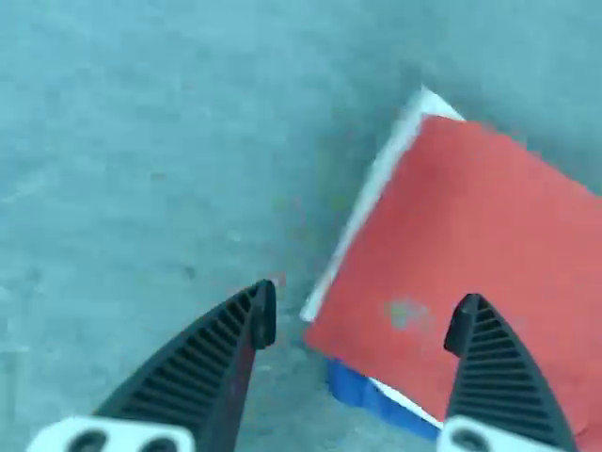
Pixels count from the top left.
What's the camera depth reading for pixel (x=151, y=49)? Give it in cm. 26.6 centimetres
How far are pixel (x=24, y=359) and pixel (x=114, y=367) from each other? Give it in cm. 5.1 centimetres
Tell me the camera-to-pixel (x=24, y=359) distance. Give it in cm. 25.3 centimetres
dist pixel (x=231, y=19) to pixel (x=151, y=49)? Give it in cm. 5.3 centimetres
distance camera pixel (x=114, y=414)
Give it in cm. 7.9 centimetres
